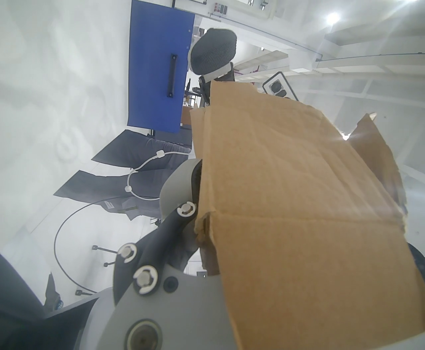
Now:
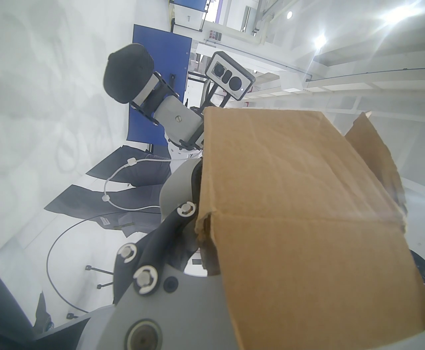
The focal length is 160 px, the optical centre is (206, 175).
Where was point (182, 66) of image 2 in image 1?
[184, 45]
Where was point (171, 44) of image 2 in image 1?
[173, 22]
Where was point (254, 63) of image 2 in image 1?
[262, 39]
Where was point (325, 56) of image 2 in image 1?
[337, 34]
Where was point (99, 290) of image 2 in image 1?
[106, 268]
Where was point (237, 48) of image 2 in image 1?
[243, 23]
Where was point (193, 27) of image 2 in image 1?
[196, 0]
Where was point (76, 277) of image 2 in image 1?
[84, 256]
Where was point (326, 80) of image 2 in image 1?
[337, 61]
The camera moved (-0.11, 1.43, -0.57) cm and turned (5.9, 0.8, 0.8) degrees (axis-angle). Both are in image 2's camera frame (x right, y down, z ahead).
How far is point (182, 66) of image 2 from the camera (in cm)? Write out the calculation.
In image 1: (184, 45)
Lens distortion: too large to triangulate
Estimated depth ≈ 57.7 cm
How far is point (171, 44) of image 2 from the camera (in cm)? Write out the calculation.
In image 1: (173, 22)
Lens distortion: too large to triangulate
Estimated depth ≈ 54.2 cm
